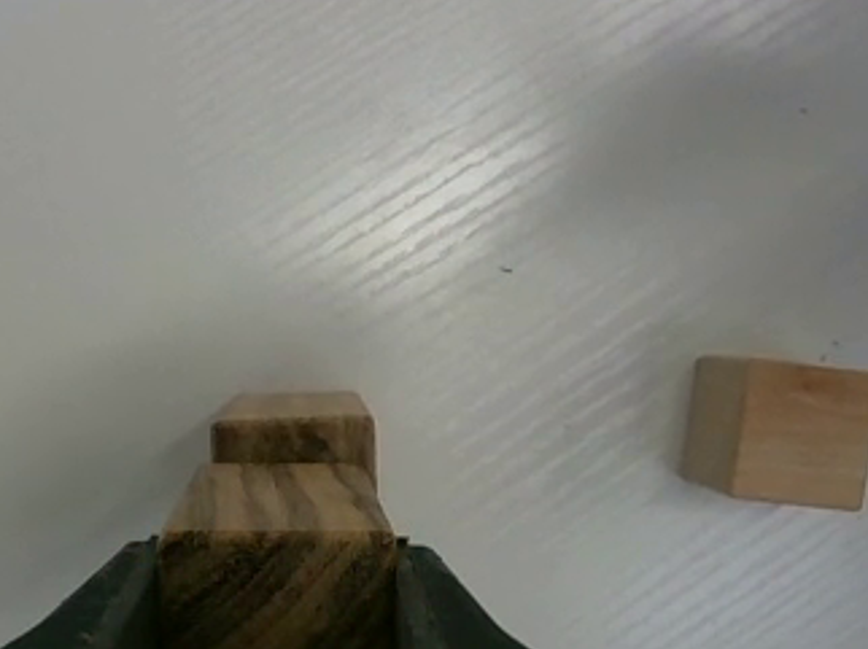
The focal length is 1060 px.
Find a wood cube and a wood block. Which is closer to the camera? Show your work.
Wood cube: pixel (260, 426), depth ≈ 19.0 cm
Wood block: pixel (279, 553), depth ≈ 13.2 cm
Compare the depths: 13.2 < 19.0
Closer to the camera: wood block
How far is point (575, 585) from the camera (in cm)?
25.3
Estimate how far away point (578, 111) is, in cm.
24.1
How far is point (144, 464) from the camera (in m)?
0.248
